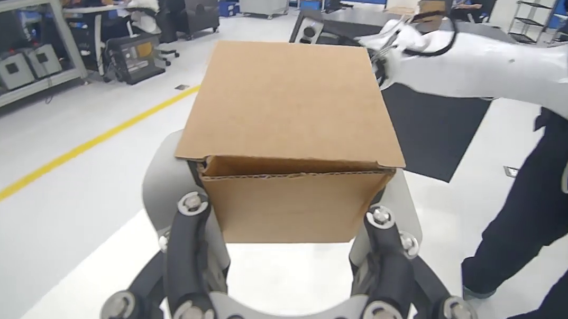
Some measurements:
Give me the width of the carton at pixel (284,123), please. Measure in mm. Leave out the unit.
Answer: 87
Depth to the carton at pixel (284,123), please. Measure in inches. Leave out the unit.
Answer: 4.1
